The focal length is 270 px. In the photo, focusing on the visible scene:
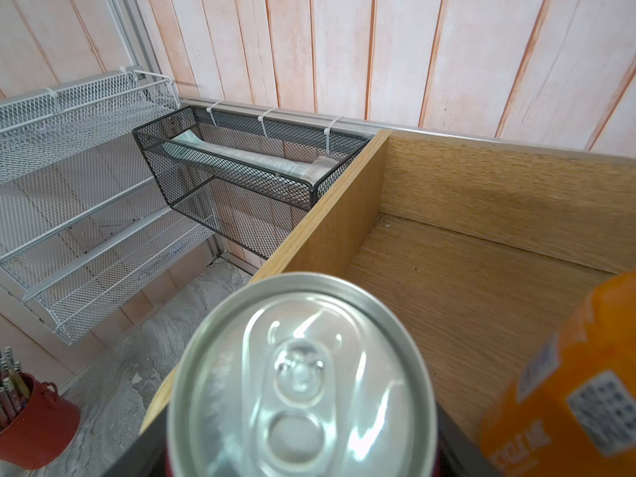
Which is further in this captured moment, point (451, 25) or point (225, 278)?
point (225, 278)

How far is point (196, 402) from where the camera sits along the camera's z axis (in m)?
0.065

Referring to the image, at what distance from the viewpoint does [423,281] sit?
0.221m

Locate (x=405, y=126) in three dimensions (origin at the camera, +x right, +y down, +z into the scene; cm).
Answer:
(10.0, -12.2, 31.6)

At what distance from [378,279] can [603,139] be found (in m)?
0.224

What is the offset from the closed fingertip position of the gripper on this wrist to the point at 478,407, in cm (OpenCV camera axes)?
(9.7, 3.9, 6.2)

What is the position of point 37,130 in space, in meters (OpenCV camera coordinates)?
(-0.365, -0.132, 0.316)

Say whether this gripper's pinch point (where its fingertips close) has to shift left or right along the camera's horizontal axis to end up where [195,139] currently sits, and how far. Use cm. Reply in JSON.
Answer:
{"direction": "left", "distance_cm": 17.2}

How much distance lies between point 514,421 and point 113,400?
616 millimetres

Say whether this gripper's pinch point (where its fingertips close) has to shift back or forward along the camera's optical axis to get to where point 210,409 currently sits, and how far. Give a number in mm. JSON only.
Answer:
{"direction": "back", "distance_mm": 31}

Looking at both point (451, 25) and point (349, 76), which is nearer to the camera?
point (451, 25)

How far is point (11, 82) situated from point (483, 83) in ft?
2.013

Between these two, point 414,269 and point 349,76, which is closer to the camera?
point 414,269

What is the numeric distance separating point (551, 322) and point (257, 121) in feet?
1.213

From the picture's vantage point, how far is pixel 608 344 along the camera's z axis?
0.076 meters

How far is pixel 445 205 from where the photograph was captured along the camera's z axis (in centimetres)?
25.0

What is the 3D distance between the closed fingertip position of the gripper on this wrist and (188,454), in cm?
4.3

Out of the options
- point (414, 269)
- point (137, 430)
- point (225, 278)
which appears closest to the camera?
point (414, 269)

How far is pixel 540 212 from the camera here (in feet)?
0.714

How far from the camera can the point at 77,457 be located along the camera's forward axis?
0.408 meters

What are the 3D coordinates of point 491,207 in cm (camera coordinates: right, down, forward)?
(14.2, -2.4, 23.3)

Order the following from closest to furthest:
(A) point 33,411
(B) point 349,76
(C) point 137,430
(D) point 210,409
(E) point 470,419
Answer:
(D) point 210,409, (E) point 470,419, (B) point 349,76, (A) point 33,411, (C) point 137,430

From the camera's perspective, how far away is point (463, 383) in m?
0.166

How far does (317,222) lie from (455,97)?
0.742 ft

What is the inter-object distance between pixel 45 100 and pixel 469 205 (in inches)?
21.89

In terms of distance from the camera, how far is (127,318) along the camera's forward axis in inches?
24.03

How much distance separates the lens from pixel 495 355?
17.7 cm
